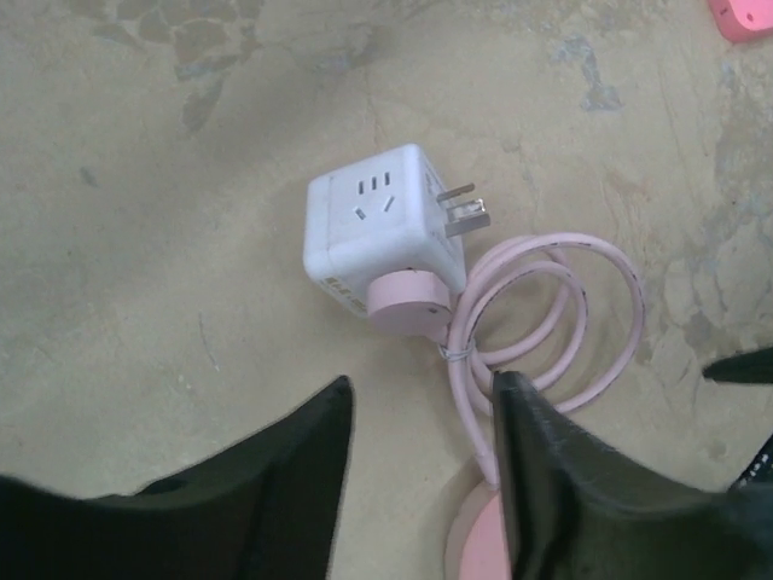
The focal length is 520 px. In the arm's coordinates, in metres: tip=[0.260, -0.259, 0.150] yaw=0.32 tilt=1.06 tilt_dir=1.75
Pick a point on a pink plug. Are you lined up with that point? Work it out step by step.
Pink plug: pixel (743, 29)
Going straight down, the gripper lands at: (381, 389)
Offset right in the image ≈ 0.251 m
Offset up in the image ≈ 0.257 m
Image right, in the arm's axes = (cos(yaw), sin(yaw)) = (cos(0.32), sin(0.32)) = (0.949, 0.315)
Image up, in the arm's axes = (-sin(yaw), cos(yaw)) = (-0.315, 0.949)
Move = offset right × image right + offset up × image up = 0.251 × (0.949, 0.315) + 0.257 × (-0.315, 0.949) = (0.157, 0.323) m
Goal = tip + move = (0.260, -0.259) + (0.157, 0.323) = (0.417, 0.064) m
Length of the move = √(0.157² + 0.323²) = 0.359 m
Lined up (within 0.02 m)? 0.359 ≥ 0.02, so no
